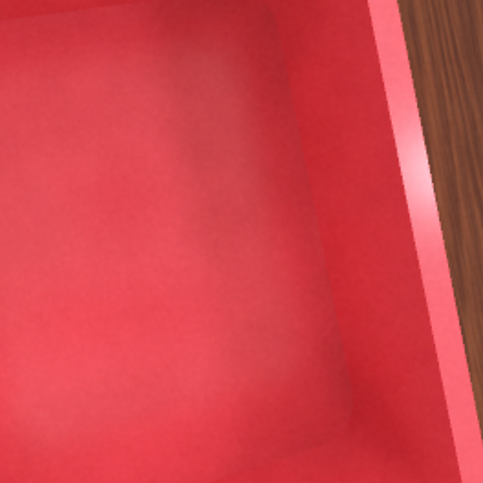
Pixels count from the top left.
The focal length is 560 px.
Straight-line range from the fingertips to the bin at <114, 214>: 0.102 m.
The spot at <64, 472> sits 0.107 m from the gripper's fingertips.
